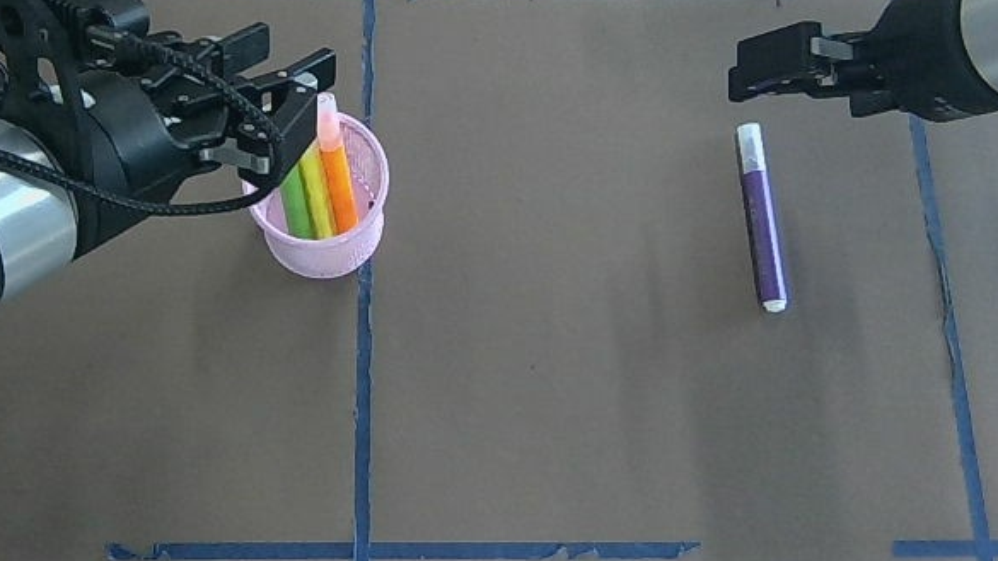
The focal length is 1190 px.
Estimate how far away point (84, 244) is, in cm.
54.5
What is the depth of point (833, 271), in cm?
82.3
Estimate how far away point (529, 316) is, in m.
0.809
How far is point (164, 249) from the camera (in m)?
0.828
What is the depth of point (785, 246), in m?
0.825
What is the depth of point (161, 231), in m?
0.829
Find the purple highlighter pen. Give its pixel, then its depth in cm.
(758, 198), 83.3 cm
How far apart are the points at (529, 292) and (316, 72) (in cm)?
27.1
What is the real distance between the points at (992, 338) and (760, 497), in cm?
19.8
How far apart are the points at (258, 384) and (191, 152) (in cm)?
28.6
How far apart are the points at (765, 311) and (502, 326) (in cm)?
18.1
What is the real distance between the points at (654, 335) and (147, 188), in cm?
41.0
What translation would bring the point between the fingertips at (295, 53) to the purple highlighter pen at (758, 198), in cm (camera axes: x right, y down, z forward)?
30.8, 9.0, 17.3
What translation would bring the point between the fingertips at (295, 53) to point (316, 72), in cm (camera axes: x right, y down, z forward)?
1.3, 1.2, -3.1
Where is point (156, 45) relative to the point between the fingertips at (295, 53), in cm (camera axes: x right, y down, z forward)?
-7.2, -0.3, -2.6
